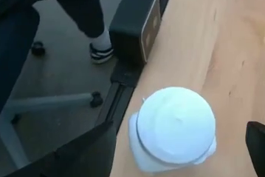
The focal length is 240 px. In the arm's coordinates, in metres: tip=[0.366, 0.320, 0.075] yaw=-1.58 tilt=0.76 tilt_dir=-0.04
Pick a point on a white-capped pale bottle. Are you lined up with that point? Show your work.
White-capped pale bottle: pixel (174, 128)
Spot straight below the gripper: (184, 129)
Error right in the image ≈ -0.005 m
Error up in the image ≈ 0.001 m
Image right, in the arm's axes = (cos(yaw), sin(yaw)) = (cos(-1.58), sin(-1.58)) = (-0.009, -1.000)
Image up, in the arm's axes = (-sin(yaw), cos(yaw)) = (1.000, -0.009)
Move = error right · image right + error up · image up = -0.005 · (-0.009, -1.000) + 0.001 · (1.000, -0.009) = (0.001, 0.005) m
Goal = tip + move = (0.366, 0.320) + (0.001, 0.005) = (0.367, 0.325) m
Distance to move = √(0.001² + 0.005²) = 0.005 m
Lined up (within 0.02 m)? 0.005 < 0.02, so yes
